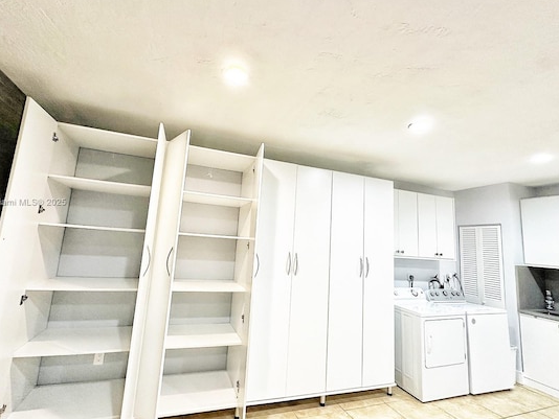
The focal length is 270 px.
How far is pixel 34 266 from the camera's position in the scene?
1.84 metres

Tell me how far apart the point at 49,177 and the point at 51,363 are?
1.57 m

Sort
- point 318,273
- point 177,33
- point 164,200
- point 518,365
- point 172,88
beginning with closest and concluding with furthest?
1. point 177,33
2. point 172,88
3. point 164,200
4. point 318,273
5. point 518,365

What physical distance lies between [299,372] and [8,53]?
3.08 m

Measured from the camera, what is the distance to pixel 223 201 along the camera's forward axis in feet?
8.19

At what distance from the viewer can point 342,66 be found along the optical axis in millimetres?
1480

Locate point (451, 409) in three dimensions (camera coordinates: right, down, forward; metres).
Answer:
(1.63, 1.90, 2.73)

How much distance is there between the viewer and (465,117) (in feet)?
6.59

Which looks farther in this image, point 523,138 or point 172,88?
point 523,138

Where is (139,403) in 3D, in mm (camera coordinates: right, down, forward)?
(-981, 1357, 1895)

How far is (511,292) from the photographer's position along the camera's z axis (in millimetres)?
3559

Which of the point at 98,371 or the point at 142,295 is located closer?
the point at 142,295

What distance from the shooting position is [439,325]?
2.95m

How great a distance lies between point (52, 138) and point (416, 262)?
14.0ft

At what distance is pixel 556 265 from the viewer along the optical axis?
11.0 ft

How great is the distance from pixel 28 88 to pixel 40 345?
5.83 feet

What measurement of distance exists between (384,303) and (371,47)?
2.45 metres

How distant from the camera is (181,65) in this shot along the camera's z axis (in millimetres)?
1504

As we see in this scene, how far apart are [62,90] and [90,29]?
780 millimetres

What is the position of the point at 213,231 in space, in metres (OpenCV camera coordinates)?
(-0.68, 0.22, 2.72)

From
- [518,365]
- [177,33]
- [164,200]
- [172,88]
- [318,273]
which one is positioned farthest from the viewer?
[518,365]

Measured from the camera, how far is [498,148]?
2.59 metres

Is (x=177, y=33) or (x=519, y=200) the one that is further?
(x=519, y=200)
